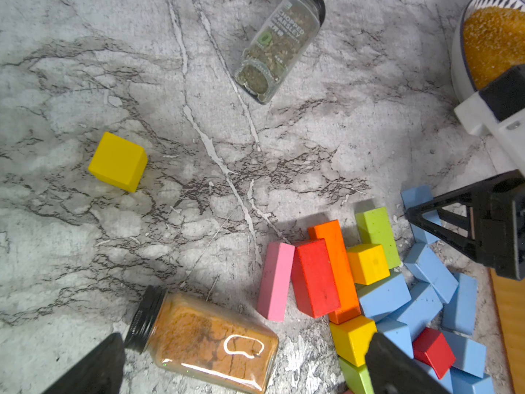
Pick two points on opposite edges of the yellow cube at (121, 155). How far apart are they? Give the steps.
Real span ~ 3.2 cm
Edge pixels: (109, 183), (128, 141)
Apparent span = sqrt((128 - 109)**2 + (183 - 141)**2) = 46 px
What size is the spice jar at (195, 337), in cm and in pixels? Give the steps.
Real span ~ 10.1 cm
Edge pixels: (133, 318), (272, 362)
Apparent span = sqrt((272 - 133)**2 + (362 - 318)**2) = 146 px
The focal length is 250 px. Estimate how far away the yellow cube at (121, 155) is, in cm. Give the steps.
Distance from the camera = focal length * real span / apparent span = 250 * 3.2 / 46 = 17.4 cm
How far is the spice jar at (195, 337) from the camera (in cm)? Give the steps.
Distance from the camera = focal length * real span / apparent span = 250 * 10.1 / 146 = 17.3 cm
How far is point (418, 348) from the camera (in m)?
0.239
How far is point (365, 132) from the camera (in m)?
0.280
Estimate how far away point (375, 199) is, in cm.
27.2
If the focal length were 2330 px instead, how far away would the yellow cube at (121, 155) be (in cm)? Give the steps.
Distance from the camera = focal length * real span / apparent span = 2330 * 3.2 / 46 = 162.1 cm
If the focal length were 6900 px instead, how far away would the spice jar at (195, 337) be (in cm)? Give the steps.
Distance from the camera = focal length * real span / apparent span = 6900 * 10.1 / 146 = 477.3 cm
